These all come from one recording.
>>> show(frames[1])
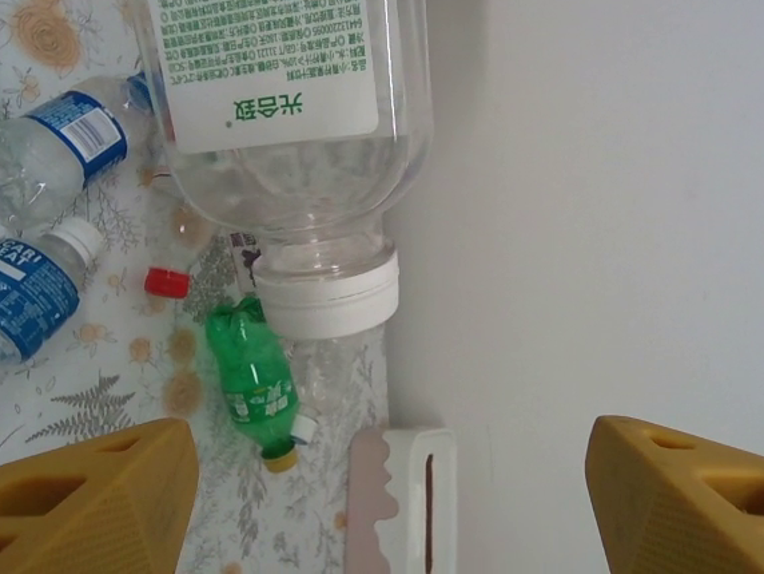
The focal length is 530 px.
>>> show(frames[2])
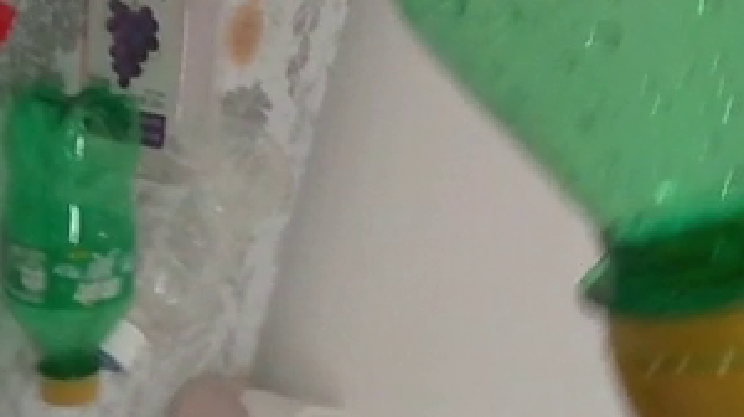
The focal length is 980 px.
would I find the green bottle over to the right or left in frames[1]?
left
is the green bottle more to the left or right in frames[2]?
left
